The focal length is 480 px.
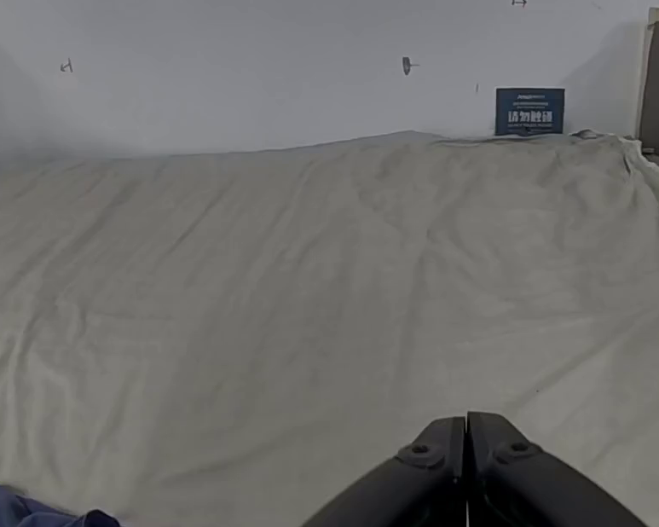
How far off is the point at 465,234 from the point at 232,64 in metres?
0.803

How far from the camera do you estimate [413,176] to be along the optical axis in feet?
3.010

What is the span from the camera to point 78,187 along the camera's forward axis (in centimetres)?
109.2

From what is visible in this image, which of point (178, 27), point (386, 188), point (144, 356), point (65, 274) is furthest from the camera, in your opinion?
point (178, 27)

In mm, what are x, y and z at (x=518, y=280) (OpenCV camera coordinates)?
(235, 25, 576)

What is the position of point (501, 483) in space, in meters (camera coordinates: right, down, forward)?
(0.028, 0.039, 0.076)

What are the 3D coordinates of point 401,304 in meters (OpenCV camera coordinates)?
(0.085, 0.050, 0.577)

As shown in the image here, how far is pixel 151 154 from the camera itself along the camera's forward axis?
1.330m

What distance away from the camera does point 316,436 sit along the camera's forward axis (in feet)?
1.441

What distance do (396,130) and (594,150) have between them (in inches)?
19.52

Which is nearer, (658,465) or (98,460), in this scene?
(658,465)

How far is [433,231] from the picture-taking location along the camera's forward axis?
716 mm

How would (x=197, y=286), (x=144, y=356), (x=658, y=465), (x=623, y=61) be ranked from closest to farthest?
(x=658, y=465) < (x=144, y=356) < (x=197, y=286) < (x=623, y=61)

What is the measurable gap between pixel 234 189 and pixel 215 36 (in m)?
0.457

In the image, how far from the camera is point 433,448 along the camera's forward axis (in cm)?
9.2

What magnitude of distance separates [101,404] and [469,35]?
1.048 meters

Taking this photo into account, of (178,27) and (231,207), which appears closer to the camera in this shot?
(231,207)

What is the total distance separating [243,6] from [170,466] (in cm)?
103.8

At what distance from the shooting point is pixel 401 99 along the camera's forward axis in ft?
3.751

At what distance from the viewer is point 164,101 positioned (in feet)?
4.085

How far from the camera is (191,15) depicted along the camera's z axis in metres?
1.118

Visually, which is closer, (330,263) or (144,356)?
(144,356)

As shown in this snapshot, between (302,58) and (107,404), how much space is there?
920 mm
